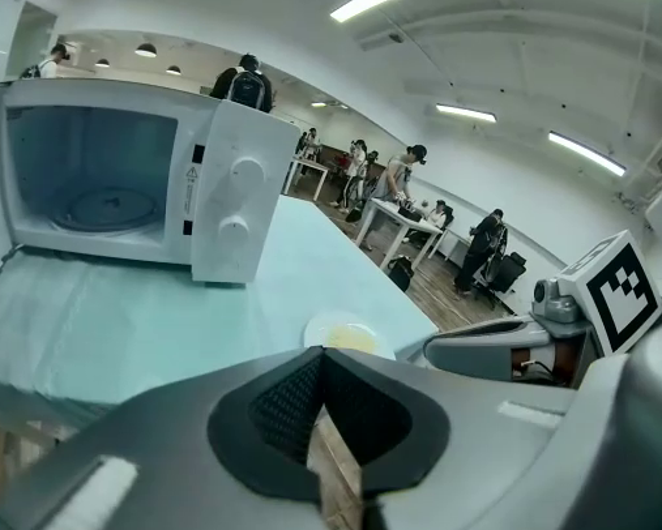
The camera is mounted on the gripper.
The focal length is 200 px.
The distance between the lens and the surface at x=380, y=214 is 100.2 in.
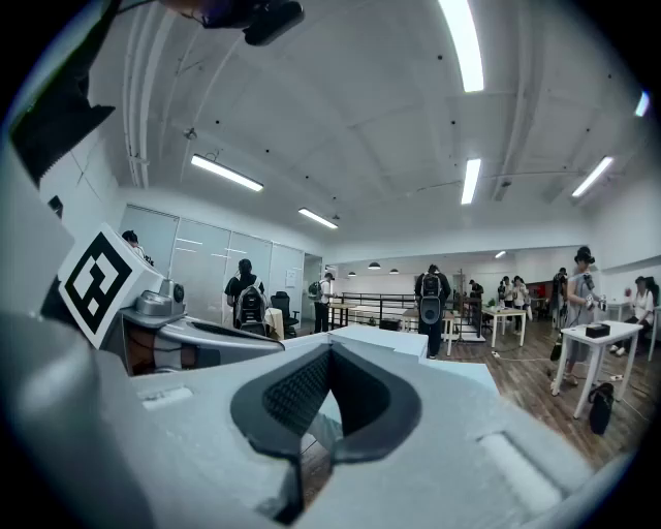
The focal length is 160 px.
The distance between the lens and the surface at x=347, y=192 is 150.9 in.
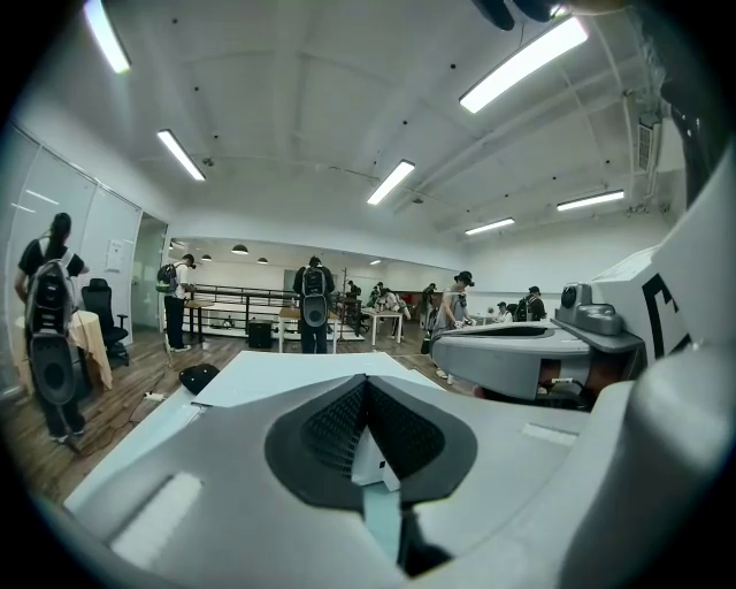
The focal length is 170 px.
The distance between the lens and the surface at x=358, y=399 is 3.8 in.
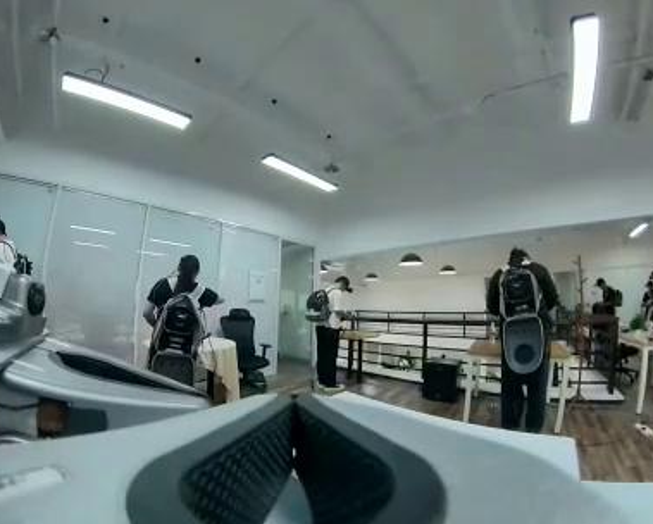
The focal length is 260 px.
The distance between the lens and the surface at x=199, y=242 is 131.4 in.
